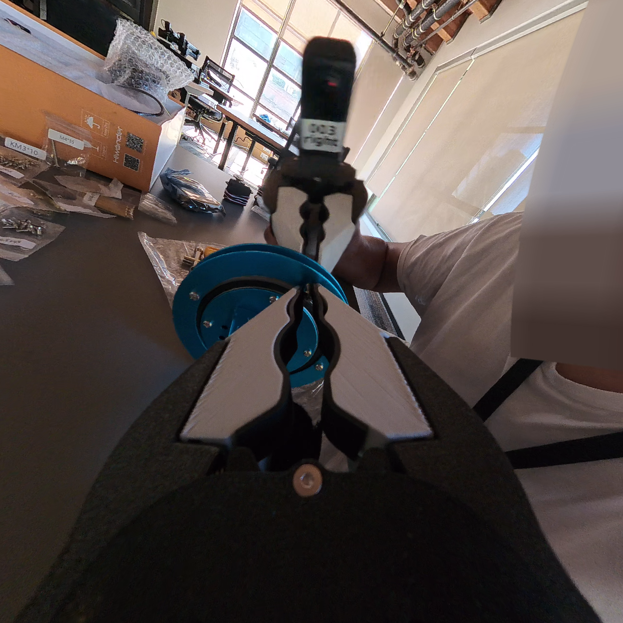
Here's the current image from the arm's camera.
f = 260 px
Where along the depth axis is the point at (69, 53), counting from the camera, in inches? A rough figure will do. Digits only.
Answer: 18
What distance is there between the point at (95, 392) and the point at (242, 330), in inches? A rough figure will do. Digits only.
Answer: 5
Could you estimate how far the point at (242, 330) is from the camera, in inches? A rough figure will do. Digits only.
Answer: 4
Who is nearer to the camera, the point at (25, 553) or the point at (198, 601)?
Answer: point at (198, 601)
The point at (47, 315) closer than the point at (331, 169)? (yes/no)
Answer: Yes.
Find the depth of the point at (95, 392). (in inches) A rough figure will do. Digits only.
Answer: 6
